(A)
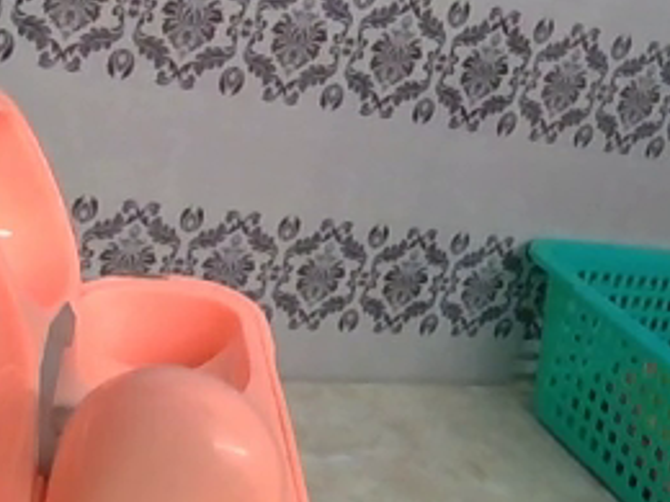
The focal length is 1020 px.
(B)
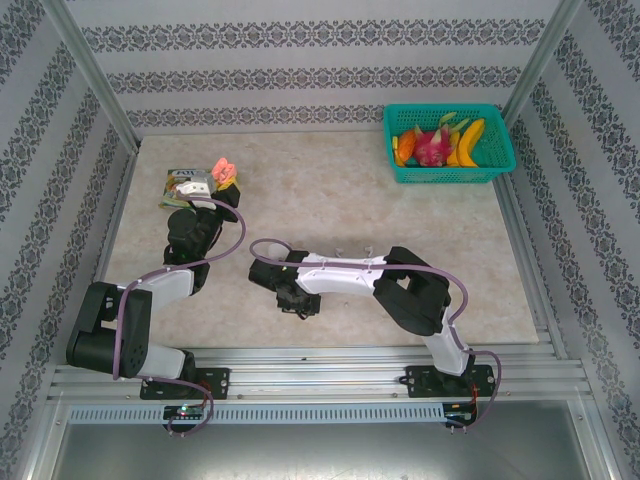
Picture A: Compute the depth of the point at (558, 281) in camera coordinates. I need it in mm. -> Estimated at 615mm.
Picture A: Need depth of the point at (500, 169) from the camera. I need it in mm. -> Approximately 619mm.
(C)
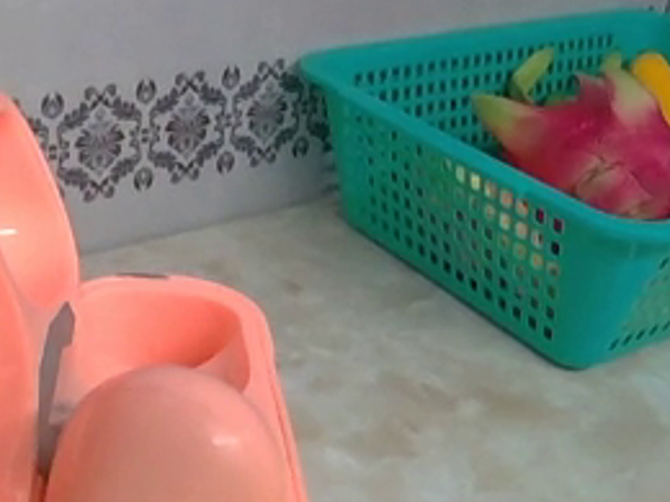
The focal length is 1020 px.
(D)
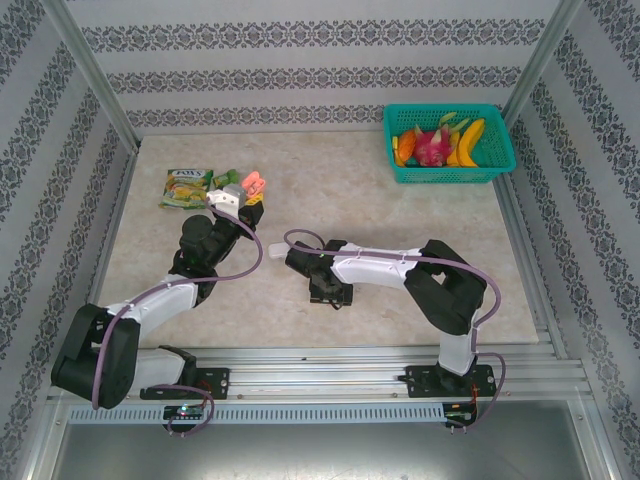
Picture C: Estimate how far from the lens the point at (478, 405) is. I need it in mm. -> It's about 521mm away.
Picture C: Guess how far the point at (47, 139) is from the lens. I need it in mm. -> Approximately 549mm.
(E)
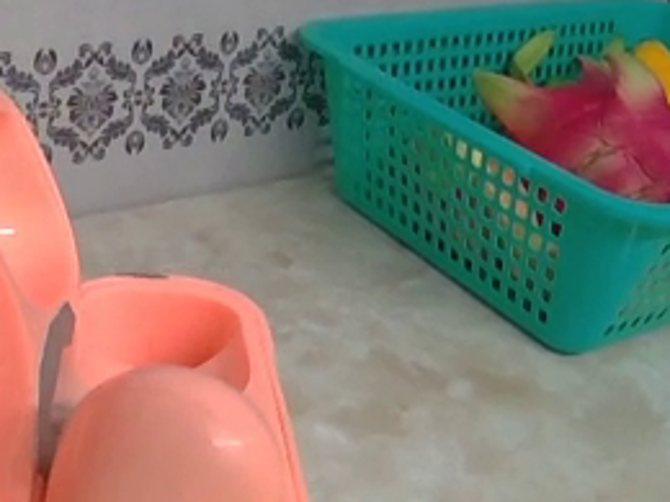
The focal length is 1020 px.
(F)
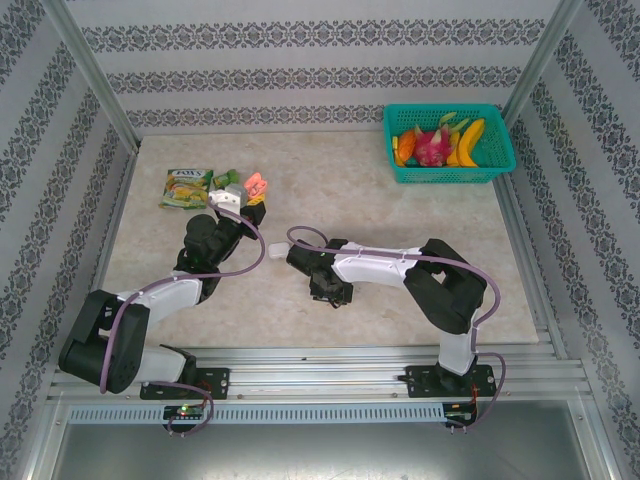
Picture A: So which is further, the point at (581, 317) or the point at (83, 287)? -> It's the point at (581, 317).
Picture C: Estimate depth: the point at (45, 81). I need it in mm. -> It's 531mm away.
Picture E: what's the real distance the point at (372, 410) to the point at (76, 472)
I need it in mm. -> Around 419mm.
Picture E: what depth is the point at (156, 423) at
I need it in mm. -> Its depth is about 61mm.
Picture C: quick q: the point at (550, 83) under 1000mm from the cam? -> yes
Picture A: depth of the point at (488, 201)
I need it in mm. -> 627mm or so.
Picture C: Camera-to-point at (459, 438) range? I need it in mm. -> About 496mm.
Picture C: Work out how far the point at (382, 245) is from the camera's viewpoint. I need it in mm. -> Looks like 646mm.
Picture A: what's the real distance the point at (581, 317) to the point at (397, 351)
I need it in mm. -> Around 108mm.
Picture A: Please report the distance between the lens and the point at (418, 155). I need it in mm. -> The camera is 586mm from the point at (418, 155).
